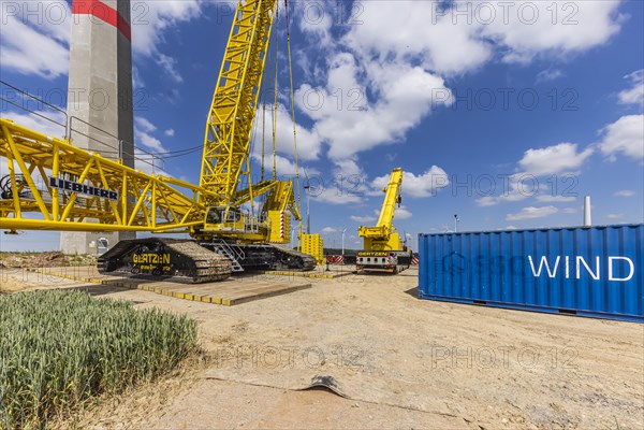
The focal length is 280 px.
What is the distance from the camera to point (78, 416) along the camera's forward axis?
9.33 ft

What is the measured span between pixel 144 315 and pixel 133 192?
7847 mm

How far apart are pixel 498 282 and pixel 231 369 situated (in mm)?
9036

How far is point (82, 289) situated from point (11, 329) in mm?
7918

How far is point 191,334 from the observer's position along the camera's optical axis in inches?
182

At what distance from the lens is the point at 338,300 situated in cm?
980

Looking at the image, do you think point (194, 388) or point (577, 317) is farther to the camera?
point (577, 317)

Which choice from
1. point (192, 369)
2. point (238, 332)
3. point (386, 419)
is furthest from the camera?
point (238, 332)

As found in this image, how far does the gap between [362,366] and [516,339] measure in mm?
4004

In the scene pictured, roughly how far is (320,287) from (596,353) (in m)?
8.77

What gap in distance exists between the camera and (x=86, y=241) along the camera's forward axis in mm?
22062

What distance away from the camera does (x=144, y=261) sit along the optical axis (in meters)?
12.8

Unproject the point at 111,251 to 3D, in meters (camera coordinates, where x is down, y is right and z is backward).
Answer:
(1.68, -9.87, -13.21)

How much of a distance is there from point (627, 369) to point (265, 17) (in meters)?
21.2

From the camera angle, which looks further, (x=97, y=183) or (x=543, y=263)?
(x=97, y=183)

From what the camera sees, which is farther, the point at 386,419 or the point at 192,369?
the point at 192,369

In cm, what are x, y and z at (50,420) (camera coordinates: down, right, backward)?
(199, -263, -274)

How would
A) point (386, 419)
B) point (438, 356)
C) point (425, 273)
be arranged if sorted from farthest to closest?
point (425, 273), point (438, 356), point (386, 419)

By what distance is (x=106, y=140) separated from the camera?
2247 cm

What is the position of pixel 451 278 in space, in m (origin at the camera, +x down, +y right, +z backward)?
(2.37, 4.81, -10.49)

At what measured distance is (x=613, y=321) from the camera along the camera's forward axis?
784 centimetres

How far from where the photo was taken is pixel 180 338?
436cm

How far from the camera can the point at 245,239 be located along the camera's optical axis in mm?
16125
